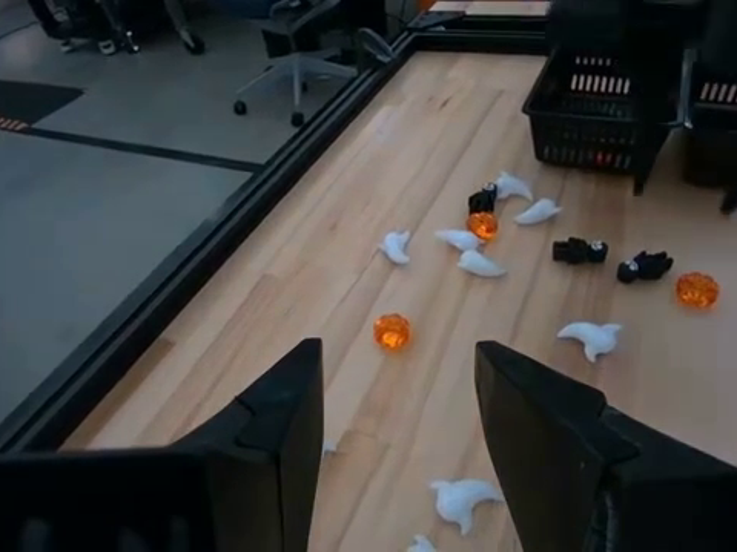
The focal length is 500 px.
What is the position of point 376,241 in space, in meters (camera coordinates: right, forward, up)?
(0.007, 0.381, 0.026)

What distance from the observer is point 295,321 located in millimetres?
336

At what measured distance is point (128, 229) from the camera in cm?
196.0

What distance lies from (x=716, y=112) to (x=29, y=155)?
2.989 meters

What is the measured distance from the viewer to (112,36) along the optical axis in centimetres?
353.6

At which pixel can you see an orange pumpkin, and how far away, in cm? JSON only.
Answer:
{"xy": [392, 328], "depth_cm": 30.7}

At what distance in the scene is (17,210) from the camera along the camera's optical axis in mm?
2189

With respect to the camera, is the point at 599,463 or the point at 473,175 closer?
the point at 599,463

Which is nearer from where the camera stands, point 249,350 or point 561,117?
point 249,350

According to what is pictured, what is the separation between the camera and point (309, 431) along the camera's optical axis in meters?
0.081

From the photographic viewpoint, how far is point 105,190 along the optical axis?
7.217 feet

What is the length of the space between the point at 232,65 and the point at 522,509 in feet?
11.116

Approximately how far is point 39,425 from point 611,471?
32.0 centimetres

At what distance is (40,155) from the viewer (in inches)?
100.03

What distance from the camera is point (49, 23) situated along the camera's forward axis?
3.528m

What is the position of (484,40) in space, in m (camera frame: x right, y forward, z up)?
(0.140, 0.599, 0.285)

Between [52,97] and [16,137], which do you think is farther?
[52,97]

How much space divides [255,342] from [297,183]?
0.182 m
